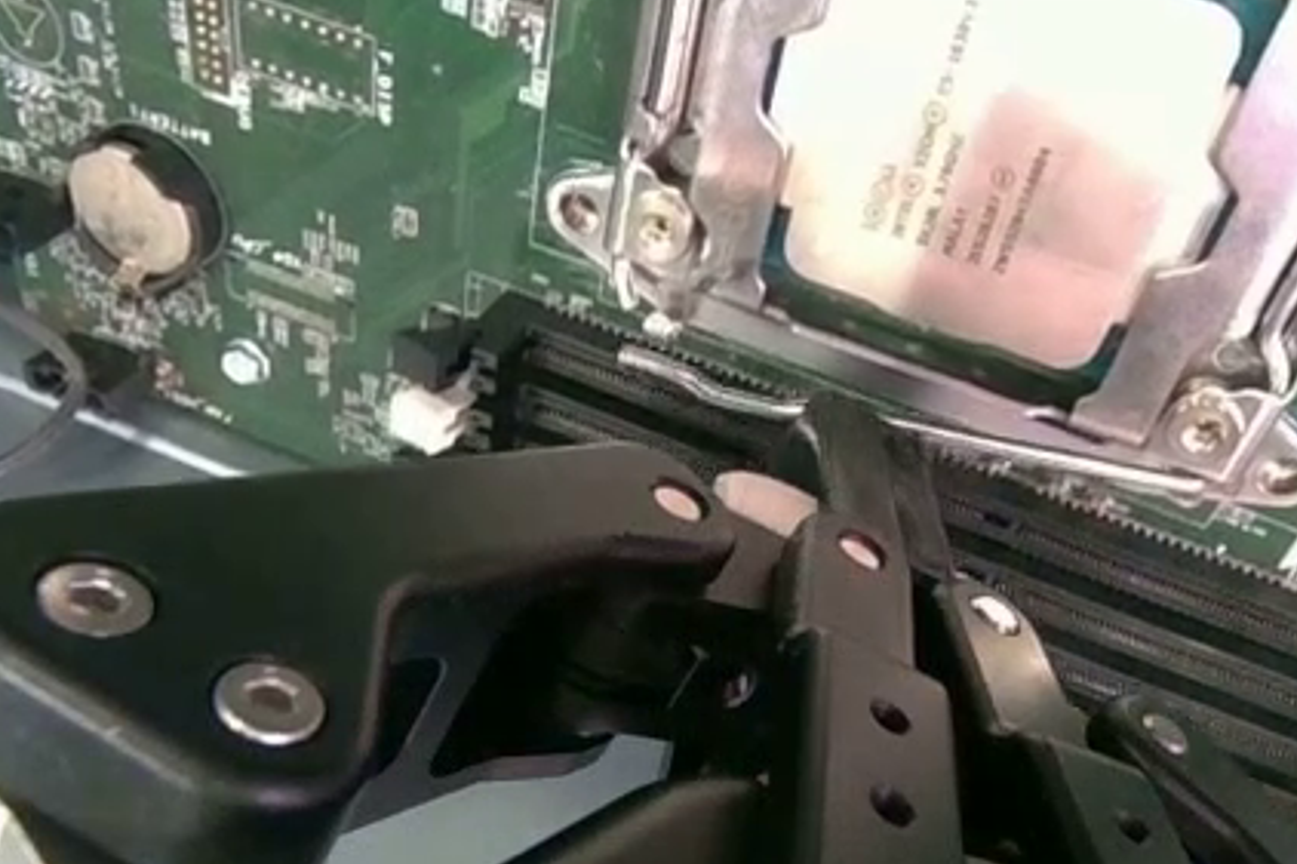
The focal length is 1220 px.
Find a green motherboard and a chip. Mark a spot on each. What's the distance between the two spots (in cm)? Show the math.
Green motherboard: at (373, 4), depth ≈ 15.0 cm
Chip: at (994, 179), depth ≈ 13.2 cm
Gap across the image ≈ 7.9 cm
Depth gap = 15.0 - 13.2 = 1.8 cm
Distance = √(gap across the image² + depth gap²) = √(7.9² + 1.8²) = 8.1 cm
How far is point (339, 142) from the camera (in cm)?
16.4
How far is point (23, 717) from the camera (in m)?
0.07
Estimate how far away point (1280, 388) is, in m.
0.14
